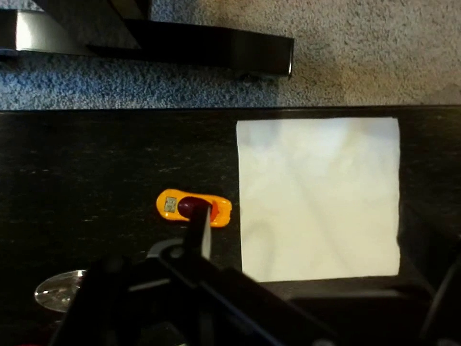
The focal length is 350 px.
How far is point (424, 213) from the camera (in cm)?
36.7
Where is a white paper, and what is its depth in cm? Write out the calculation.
Pixel: (319, 164)
Edge pixels: (317, 119), (322, 278)
Apparent size = sqrt((322 - 317)^2 + (278 - 119)^2) = 159 px
Actual size ≈ 16.4 cm
Distance = focal length * actual size / apparent size = 350 * 16.4 / 159 = 36.1 cm
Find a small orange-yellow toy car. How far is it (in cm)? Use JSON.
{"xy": [176, 202], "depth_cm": 34.4}
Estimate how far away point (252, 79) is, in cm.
74.8
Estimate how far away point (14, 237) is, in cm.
35.3
